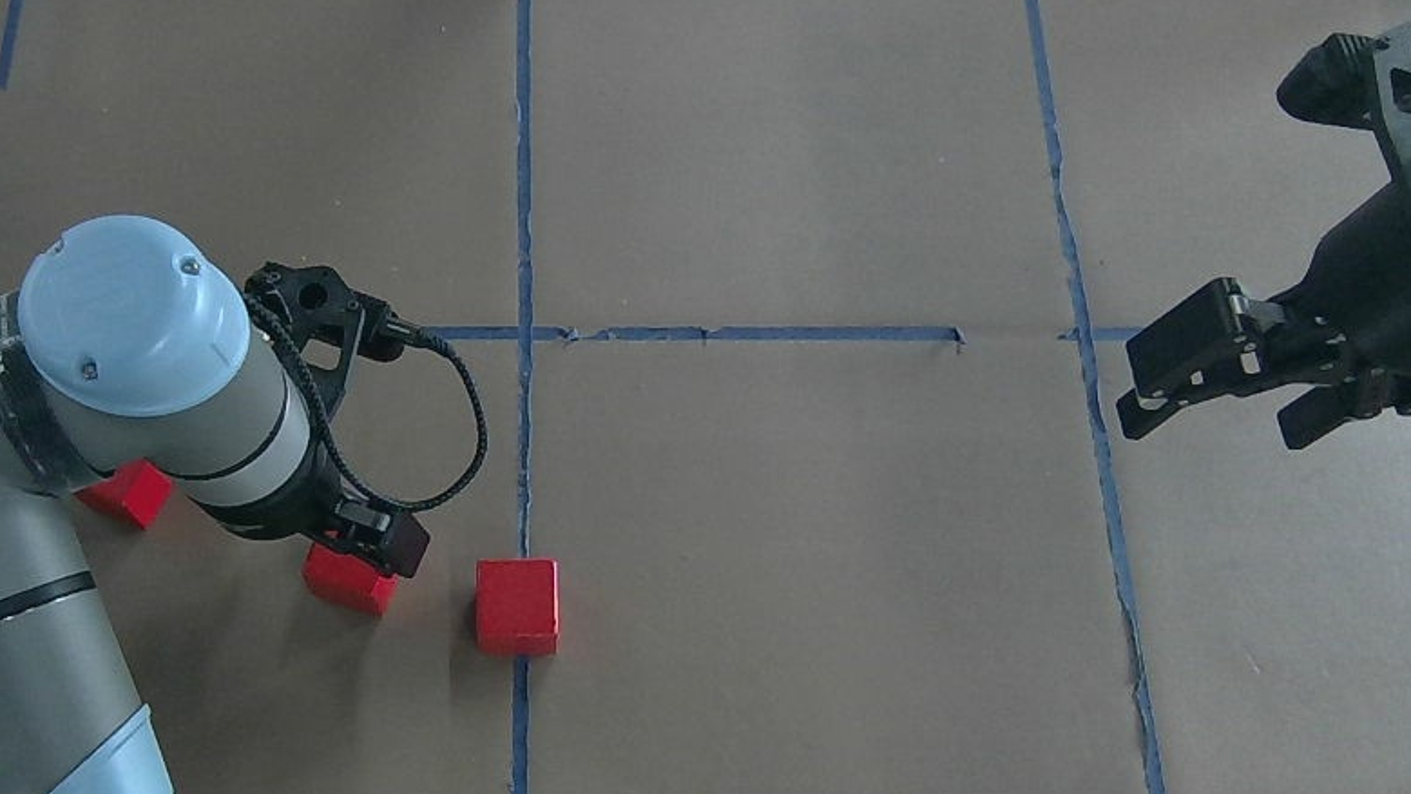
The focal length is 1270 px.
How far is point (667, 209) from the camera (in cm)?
93.5
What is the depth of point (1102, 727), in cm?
80.0
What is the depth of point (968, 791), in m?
0.79
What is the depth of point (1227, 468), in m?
0.86
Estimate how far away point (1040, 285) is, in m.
0.91
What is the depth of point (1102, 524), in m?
0.85
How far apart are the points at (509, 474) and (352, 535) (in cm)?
17.8
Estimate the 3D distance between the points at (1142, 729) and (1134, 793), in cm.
4.0
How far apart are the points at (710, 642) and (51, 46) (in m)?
0.68
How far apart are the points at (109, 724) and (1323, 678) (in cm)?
74.2
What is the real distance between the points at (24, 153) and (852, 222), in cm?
61.6
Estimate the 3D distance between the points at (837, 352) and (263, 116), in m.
0.47
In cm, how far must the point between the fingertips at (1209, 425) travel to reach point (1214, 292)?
11.9
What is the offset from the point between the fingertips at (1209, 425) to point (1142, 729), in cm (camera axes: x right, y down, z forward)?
4.7, 18.4, 17.2
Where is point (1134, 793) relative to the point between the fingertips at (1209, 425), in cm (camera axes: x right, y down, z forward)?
3.8, 22.1, 16.2
